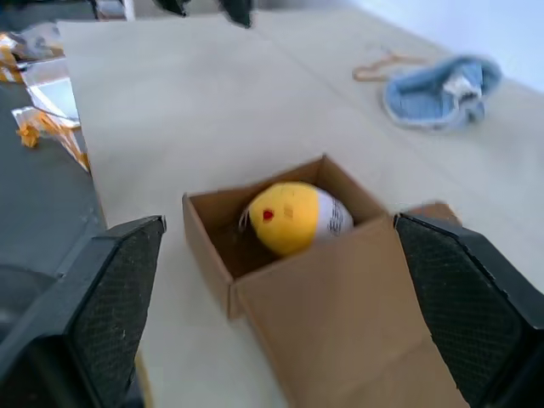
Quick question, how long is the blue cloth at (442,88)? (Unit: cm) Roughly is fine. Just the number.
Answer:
17
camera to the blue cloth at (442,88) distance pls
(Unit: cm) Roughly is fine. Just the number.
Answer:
50
